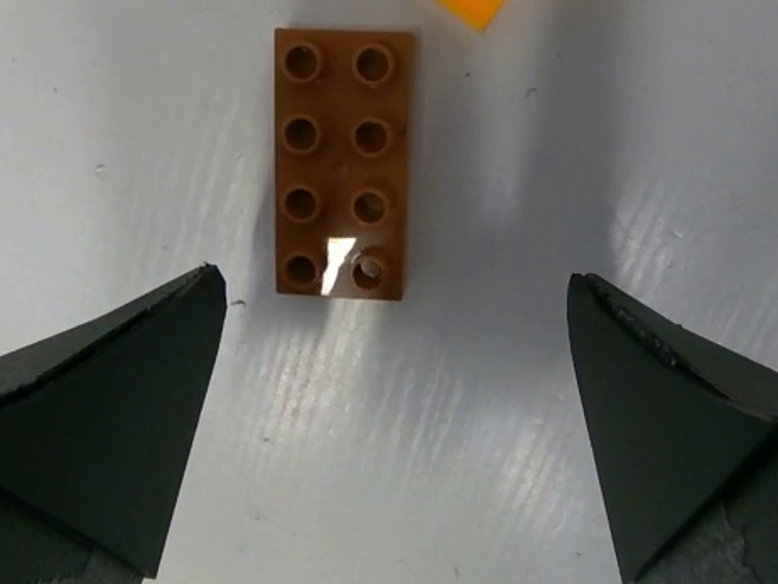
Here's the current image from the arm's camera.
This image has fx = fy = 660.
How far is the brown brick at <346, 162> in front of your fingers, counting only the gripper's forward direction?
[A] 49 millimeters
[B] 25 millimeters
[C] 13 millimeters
[B] 25 millimeters

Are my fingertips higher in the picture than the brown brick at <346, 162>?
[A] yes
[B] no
[B] no

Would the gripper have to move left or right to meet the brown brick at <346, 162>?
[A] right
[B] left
[B] left

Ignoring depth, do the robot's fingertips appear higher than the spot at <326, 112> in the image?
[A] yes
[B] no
[B] no

